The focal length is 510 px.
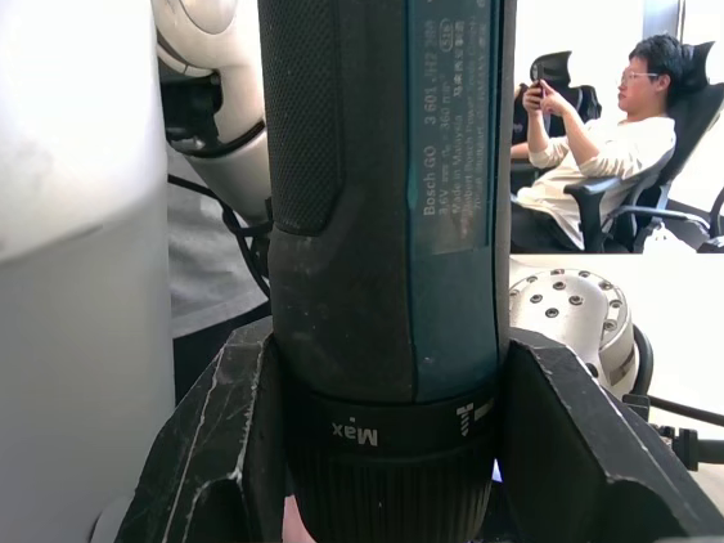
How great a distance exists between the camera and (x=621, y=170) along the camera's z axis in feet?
4.640

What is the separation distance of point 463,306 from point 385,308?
11 mm

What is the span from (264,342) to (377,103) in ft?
0.133

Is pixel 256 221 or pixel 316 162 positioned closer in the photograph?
pixel 316 162

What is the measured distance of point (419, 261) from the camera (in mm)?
66

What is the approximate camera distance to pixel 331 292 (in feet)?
0.226

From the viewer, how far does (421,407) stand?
0.073 metres

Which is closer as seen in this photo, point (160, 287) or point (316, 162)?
point (316, 162)

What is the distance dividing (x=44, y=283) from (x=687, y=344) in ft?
1.393

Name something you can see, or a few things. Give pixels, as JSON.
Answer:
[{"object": "person", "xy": [594, 139]}]

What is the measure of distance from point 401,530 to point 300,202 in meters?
0.055

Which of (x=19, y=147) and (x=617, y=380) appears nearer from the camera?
(x=19, y=147)

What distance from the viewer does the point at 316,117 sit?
0.063 meters

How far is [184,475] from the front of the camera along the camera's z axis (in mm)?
58

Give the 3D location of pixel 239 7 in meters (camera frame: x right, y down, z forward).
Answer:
(-0.051, -0.111, 0.211)

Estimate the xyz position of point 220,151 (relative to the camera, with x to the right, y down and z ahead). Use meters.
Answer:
(-0.073, -0.062, 0.261)

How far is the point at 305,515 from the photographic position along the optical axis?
9.2 cm

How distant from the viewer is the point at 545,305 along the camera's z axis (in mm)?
216
